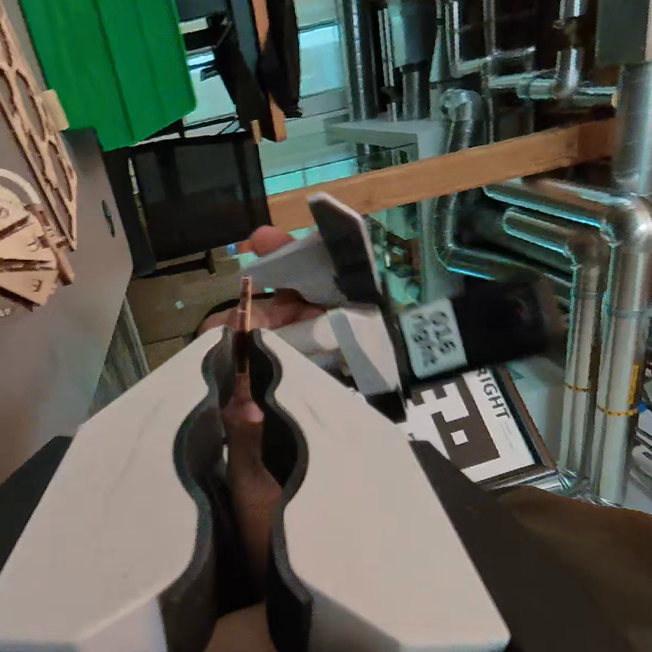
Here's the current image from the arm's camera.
nearer to lens (the white lettered sticker at pixel <432, 339> / the black-and-white marker board at pixel <470, 428>): the white lettered sticker
the point at <528, 12> z-depth: 164.6 inches
the point at <146, 404> distance from viewpoint: 3.9 inches
the point at <593, 361> z-depth: 119.3 inches
